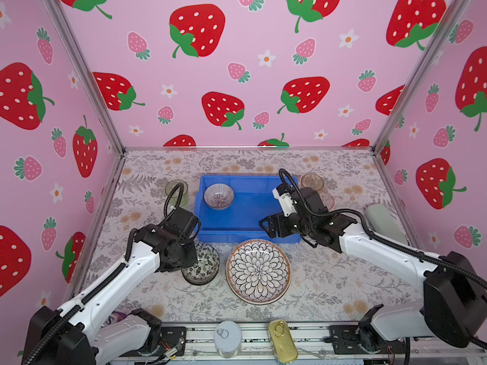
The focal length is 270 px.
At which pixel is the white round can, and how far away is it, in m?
(227, 335), 0.714 m
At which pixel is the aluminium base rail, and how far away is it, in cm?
(175, 352), 72.8 cm
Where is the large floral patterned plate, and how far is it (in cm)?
(259, 271), 86.7 cm
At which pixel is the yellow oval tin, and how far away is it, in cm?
(286, 350), 70.1 cm
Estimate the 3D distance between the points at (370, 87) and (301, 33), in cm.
36.2
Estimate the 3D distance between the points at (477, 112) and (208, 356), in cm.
100.7
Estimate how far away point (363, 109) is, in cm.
112.3
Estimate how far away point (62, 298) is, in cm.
87.4
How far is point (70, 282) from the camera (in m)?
0.905
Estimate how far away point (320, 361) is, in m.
0.729
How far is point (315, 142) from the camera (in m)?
1.254
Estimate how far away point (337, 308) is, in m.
0.816
